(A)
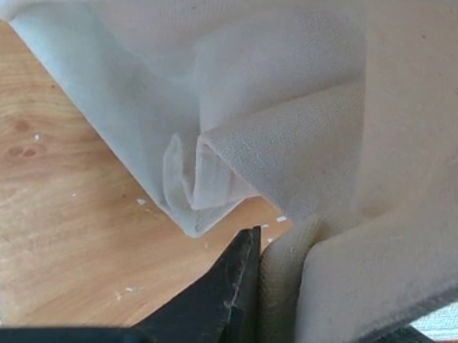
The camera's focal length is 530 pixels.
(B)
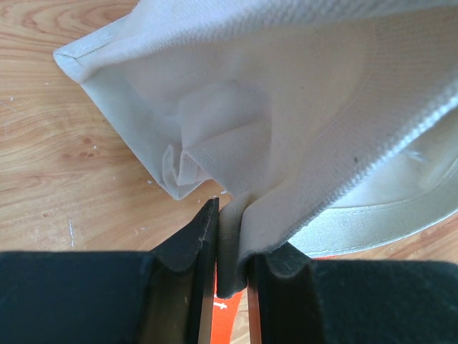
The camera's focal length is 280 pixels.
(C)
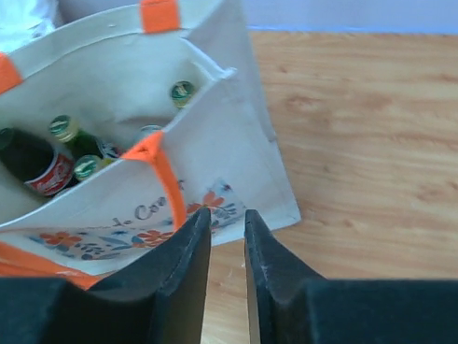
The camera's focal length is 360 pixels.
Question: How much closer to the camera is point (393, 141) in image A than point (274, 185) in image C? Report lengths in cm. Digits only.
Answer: 31.3

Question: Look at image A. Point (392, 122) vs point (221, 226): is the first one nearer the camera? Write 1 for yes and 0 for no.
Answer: 1

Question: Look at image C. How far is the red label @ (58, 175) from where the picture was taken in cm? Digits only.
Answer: 43.5

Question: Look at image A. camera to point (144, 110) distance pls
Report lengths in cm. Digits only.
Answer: 23.9

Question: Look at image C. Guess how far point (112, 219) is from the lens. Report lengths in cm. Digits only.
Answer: 30.5

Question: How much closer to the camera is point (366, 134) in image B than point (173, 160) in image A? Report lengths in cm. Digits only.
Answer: 16.1

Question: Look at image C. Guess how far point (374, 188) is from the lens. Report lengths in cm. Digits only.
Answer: 46.6

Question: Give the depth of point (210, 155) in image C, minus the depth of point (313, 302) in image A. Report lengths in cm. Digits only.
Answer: 22.4

